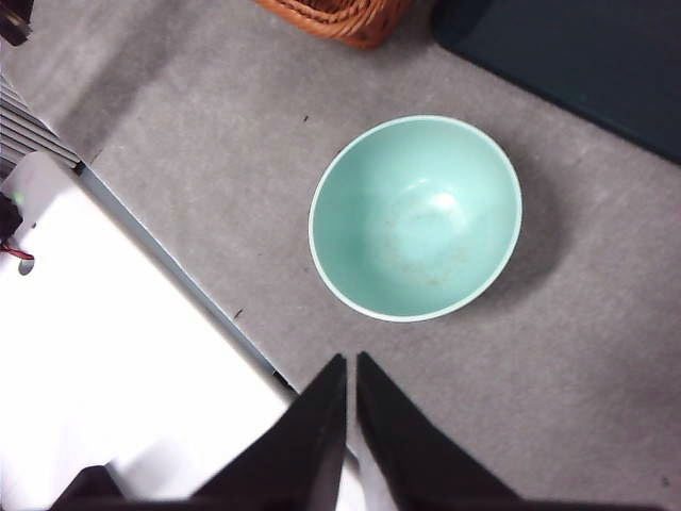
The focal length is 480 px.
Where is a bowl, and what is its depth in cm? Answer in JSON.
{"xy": [415, 218], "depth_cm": 31.9}
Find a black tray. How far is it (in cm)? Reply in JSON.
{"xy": [596, 64], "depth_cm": 30.3}
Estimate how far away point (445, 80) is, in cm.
34.0
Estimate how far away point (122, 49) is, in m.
0.467
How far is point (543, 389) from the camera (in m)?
0.270
